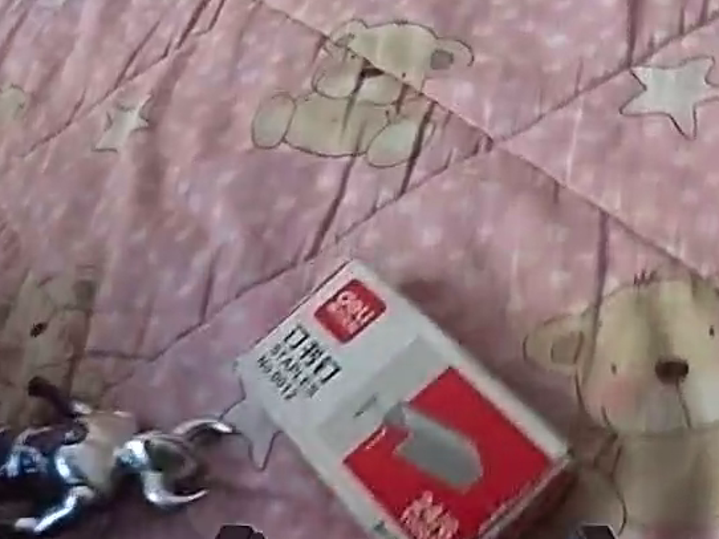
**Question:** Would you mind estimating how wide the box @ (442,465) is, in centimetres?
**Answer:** 3.7 cm.

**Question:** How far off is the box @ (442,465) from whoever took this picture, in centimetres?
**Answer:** 15.0 cm.

